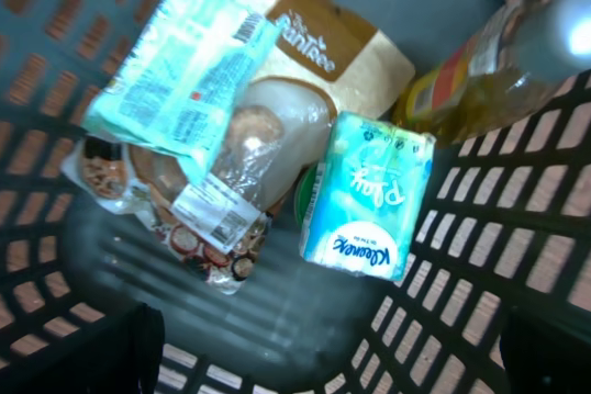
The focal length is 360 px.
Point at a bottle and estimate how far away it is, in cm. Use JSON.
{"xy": [544, 40], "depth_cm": 13.2}
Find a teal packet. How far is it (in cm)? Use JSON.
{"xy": [164, 105], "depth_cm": 21.1}
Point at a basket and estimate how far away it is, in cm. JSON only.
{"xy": [547, 236], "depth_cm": 16.2}
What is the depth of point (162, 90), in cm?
21.3
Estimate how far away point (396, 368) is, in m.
0.218
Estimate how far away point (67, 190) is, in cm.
23.5
